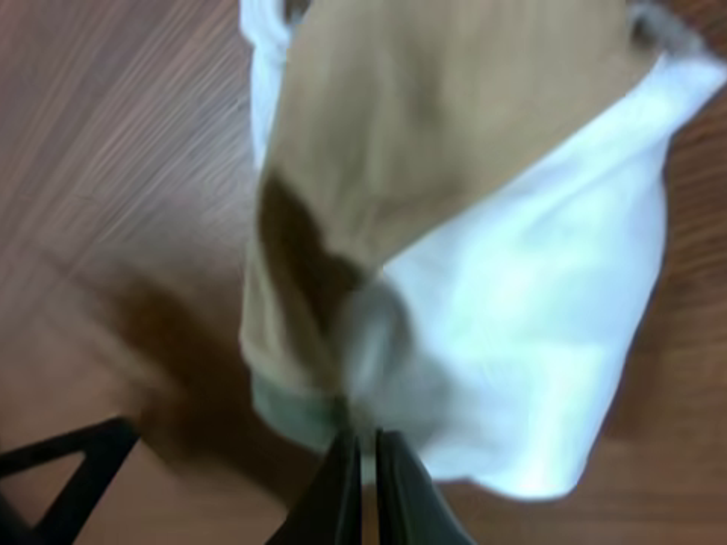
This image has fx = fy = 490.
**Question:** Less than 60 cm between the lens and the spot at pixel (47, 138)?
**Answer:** Yes

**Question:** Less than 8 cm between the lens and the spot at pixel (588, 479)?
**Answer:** No

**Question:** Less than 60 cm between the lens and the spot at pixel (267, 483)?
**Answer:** Yes

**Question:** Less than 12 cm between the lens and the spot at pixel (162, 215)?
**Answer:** No

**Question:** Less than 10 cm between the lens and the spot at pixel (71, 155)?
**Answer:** No

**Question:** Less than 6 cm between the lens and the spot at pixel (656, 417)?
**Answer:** No

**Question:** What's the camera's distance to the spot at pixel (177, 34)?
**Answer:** 18.2 cm

